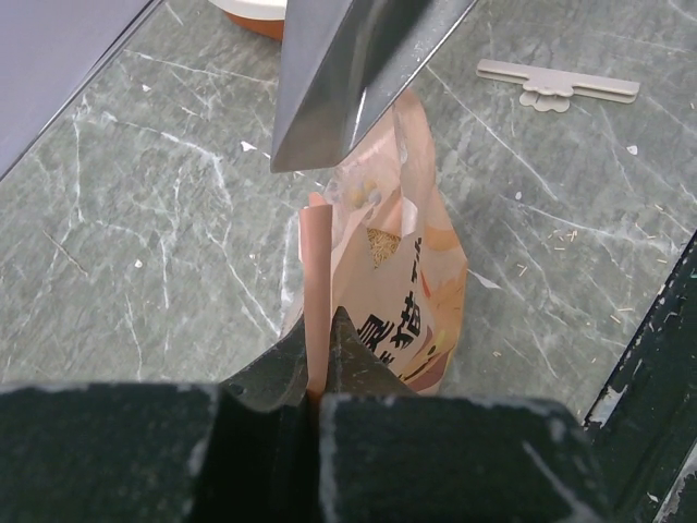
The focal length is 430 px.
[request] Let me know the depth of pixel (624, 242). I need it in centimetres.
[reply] I'd estimate 35.3 centimetres.
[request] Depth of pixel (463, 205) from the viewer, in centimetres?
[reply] Pixel (463, 205) sits about 39.9 centimetres away.
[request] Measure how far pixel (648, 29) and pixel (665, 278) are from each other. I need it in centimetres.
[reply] About 25.5 centimetres apart.
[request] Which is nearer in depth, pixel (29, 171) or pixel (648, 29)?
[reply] Pixel (648, 29) is closer to the camera.
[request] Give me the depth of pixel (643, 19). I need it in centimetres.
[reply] The camera is 41.8 centimetres from pixel (643, 19).
